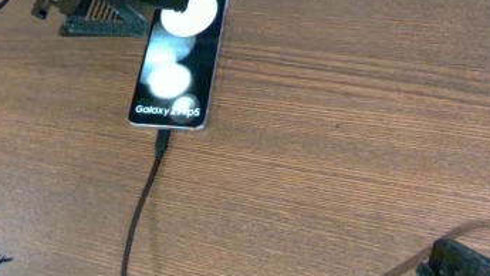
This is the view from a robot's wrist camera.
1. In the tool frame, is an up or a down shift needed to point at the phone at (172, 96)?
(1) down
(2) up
(1)
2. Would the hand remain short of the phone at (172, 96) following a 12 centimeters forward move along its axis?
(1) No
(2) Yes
(2)
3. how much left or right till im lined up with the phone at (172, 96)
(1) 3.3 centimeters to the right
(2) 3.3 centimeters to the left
(2)
